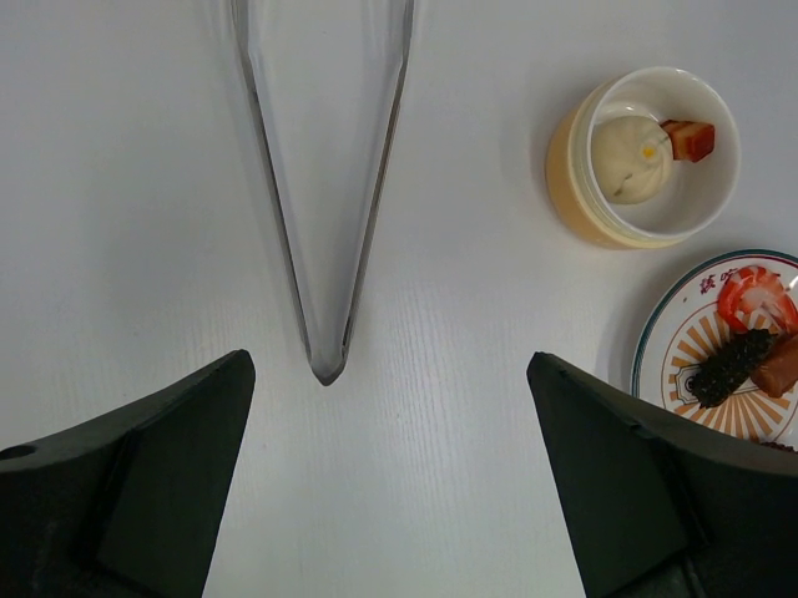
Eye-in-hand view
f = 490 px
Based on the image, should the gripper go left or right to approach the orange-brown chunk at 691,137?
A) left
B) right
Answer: B) right
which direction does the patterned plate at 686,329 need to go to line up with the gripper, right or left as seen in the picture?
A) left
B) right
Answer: A) left
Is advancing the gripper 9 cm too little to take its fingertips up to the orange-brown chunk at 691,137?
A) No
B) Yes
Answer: B) Yes
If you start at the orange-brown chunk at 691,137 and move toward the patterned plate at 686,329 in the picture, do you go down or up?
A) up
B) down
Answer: B) down
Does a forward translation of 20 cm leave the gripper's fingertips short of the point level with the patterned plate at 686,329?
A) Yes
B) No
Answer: B) No
